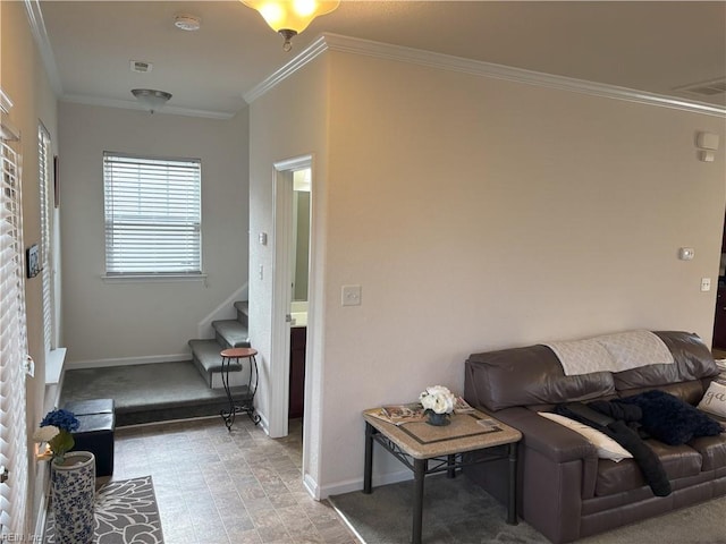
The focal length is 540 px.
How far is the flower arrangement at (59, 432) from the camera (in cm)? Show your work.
Edge pixels: (74, 414), (50, 455)
True size ≈ 23.6 cm
Size in the image = √((74 − 50)² + (455 − 414)²) = 48 px
Distance = focal length × true size / size in the image = 540 × 23.6 / 48 = 265.5 cm
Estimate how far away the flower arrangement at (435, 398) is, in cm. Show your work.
Edge pixels: (419, 399), (456, 399)
True size ≈ 20.8 cm
Size in the image = 456 − 419 = 37 px
Distance = focal length × true size / size in the image = 540 × 20.8 / 37 = 303.6 cm
